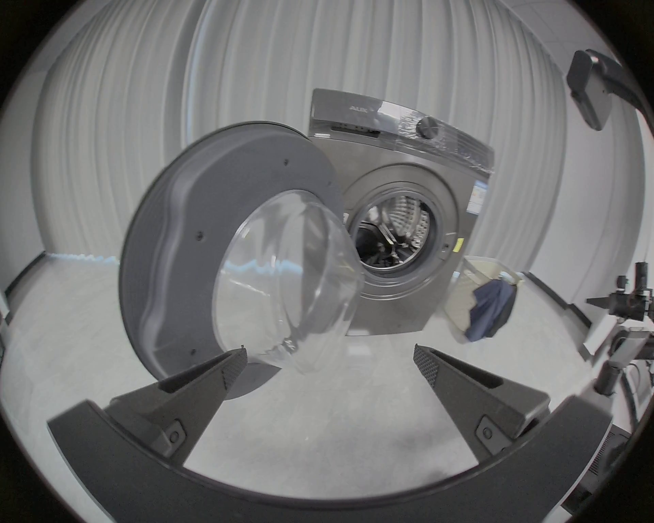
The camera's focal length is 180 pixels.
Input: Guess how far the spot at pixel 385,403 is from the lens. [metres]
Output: 0.490 m.
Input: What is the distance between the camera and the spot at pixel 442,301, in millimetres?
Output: 1003 mm.
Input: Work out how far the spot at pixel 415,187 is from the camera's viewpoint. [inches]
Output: 17.6 in.
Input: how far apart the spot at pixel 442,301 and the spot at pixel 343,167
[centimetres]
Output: 105.0 cm.
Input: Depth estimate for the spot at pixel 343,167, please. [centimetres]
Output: 40.4 cm.
